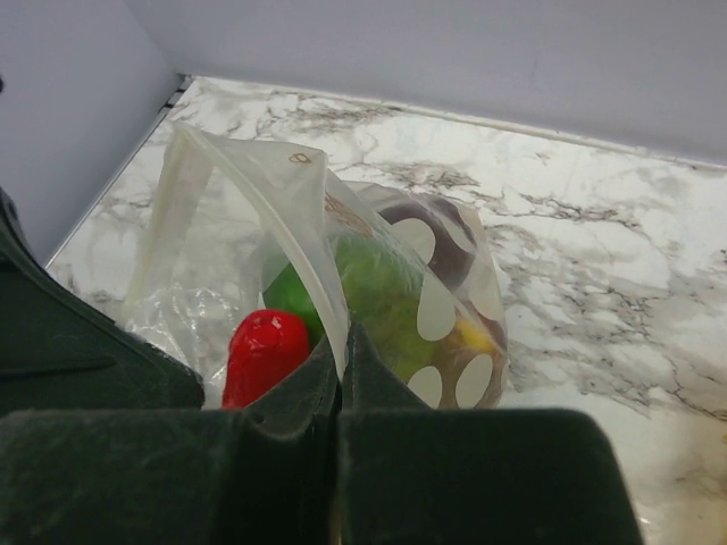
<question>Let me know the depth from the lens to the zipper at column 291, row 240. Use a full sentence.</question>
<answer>The camera is separated from the zipper at column 291, row 240 by 131 millimetres.</answer>
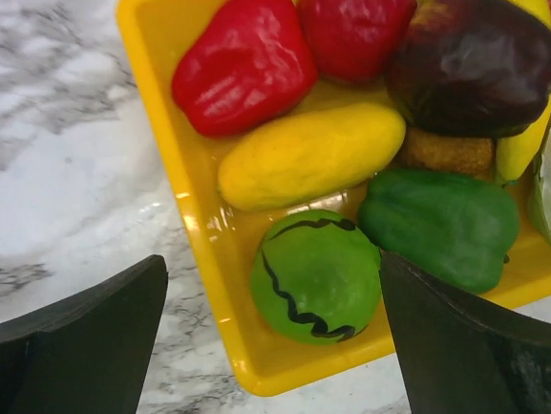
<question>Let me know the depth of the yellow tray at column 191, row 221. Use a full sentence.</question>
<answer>The camera is separated from the yellow tray at column 191, row 221 by 212 millimetres.</answer>
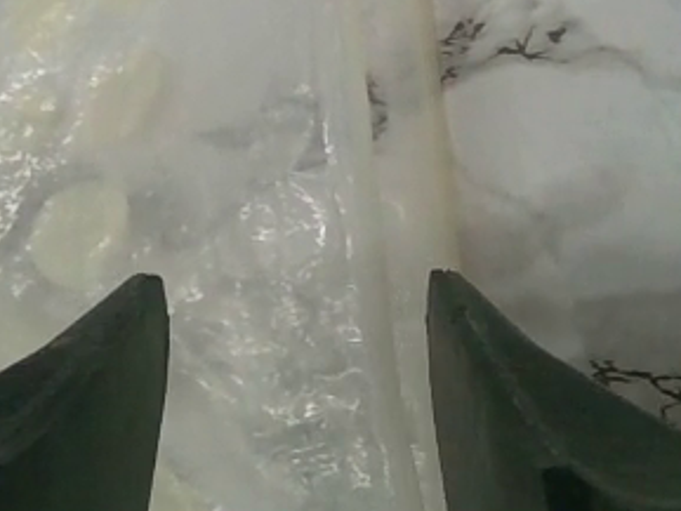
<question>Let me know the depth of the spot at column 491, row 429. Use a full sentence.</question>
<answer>The camera is separated from the spot at column 491, row 429 by 91 millimetres.</answer>
